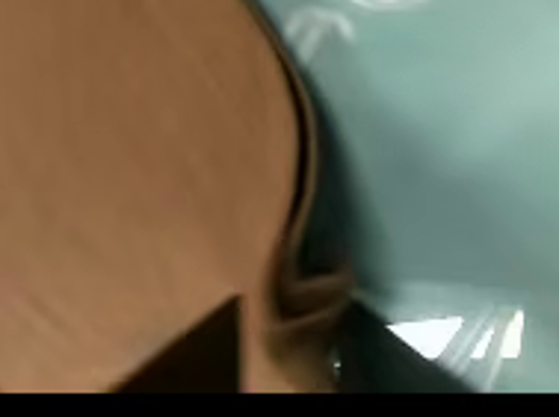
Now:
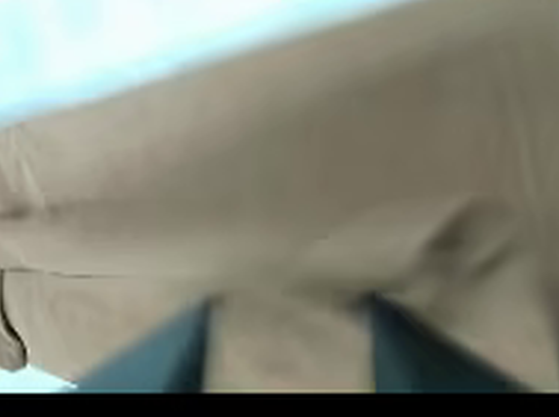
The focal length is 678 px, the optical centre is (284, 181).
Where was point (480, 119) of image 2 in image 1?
out of view
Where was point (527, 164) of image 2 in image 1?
out of view
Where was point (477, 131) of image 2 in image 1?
out of view
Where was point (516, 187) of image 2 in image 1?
out of view
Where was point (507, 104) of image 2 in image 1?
out of view
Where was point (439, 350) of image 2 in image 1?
on the gripper
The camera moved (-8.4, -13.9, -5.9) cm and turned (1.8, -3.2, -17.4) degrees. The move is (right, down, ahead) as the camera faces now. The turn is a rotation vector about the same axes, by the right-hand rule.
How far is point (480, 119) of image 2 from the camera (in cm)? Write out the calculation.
Same point in image 1: out of view, so can't triangulate
Depth by eye ≈ 18.7 cm
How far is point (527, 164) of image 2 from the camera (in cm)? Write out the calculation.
Same point in image 1: out of view, so can't triangulate
Depth by eye ≈ 18.2 cm
